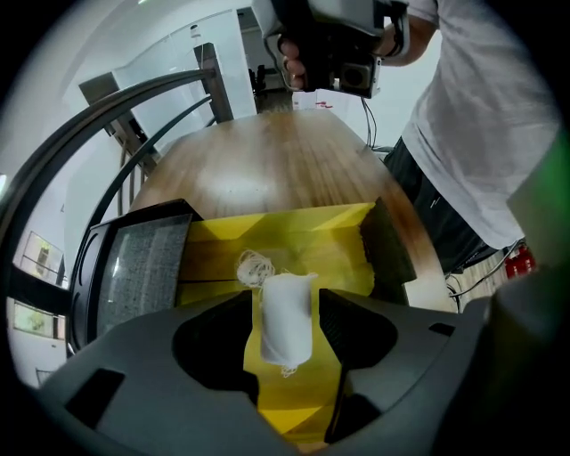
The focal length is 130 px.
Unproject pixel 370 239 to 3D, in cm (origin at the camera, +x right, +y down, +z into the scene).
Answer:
(9.1, 1.3, 13.2)

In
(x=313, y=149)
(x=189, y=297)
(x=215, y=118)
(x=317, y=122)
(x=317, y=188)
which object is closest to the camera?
(x=189, y=297)

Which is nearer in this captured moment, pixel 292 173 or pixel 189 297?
pixel 189 297

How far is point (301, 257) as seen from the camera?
5.63 inches

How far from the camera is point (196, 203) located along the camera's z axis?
0.668ft

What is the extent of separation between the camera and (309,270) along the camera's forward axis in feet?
0.45

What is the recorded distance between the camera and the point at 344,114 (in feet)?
3.94

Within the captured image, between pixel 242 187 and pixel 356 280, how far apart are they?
20.6 centimetres

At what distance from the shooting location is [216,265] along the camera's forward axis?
145 mm

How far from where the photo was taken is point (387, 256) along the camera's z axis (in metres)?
0.10

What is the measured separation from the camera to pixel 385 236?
10.7 centimetres

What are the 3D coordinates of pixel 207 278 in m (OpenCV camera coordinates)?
(-0.093, 0.060, 0.139)

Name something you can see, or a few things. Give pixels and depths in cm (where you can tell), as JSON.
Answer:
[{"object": "open yellow box", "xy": [343, 240], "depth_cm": 14.7}, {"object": "black tray", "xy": [143, 268]}]

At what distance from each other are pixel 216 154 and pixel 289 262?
304mm

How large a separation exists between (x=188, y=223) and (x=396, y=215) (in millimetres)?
248

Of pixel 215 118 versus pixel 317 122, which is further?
pixel 215 118

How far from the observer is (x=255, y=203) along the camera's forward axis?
18.9 centimetres

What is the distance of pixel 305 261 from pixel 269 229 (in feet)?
0.17
